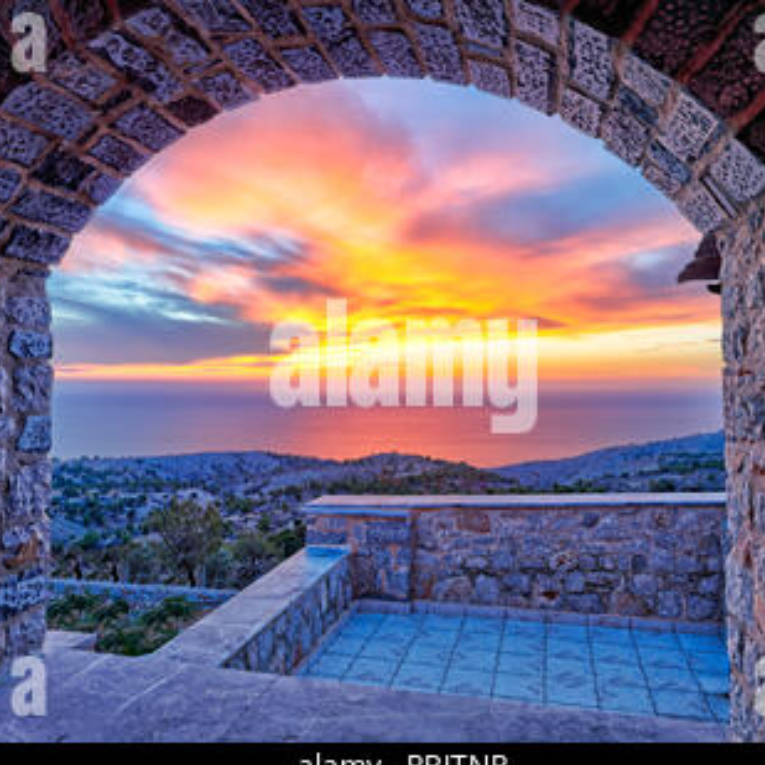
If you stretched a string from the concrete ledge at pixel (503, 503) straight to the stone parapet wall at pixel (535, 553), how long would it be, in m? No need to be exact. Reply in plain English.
My estimate is 0.4 m.
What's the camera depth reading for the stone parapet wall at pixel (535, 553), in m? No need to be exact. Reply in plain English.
About 3.7 m.
